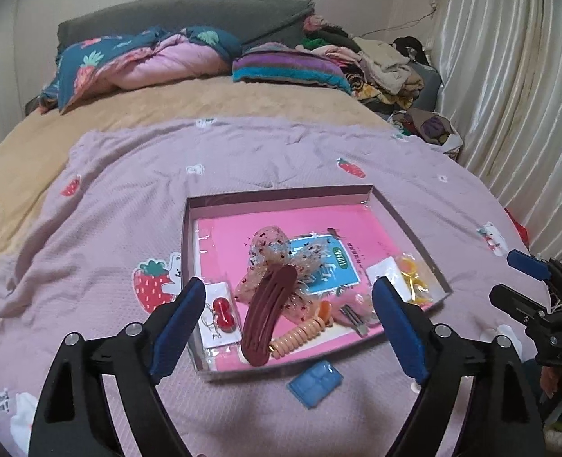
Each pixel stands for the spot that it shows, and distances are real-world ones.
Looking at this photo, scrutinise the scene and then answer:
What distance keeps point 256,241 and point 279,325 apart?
93 millimetres

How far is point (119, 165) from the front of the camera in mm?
384

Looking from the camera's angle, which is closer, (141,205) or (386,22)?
(141,205)

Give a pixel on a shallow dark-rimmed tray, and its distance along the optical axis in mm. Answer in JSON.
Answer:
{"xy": [280, 197], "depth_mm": 353}

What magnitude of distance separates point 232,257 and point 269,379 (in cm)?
15.3

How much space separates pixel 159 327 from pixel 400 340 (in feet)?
0.297

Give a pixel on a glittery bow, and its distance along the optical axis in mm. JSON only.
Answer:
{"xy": [276, 251], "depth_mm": 262}

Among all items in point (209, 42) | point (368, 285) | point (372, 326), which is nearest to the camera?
point (372, 326)

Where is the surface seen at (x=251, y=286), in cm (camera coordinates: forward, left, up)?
(24.6, 3.1, -6.1)

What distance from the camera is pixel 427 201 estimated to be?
1.422 ft

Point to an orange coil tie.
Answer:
(299, 335)

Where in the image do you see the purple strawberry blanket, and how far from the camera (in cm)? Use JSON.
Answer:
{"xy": [104, 220], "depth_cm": 28.3}

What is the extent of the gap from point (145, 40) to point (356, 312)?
4.396ft

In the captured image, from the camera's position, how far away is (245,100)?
29.68 inches

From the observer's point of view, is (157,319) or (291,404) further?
(291,404)

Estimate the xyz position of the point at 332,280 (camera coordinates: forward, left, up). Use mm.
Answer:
(288, -63, -64)

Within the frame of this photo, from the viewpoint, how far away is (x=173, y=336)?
0.076 meters

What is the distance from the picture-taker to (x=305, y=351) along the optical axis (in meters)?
0.217

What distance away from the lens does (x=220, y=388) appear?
0.603 feet

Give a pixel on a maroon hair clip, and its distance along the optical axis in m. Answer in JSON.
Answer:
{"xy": [270, 306], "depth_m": 0.232}

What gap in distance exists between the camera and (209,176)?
39.6 centimetres

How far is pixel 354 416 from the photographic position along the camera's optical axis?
0.174m
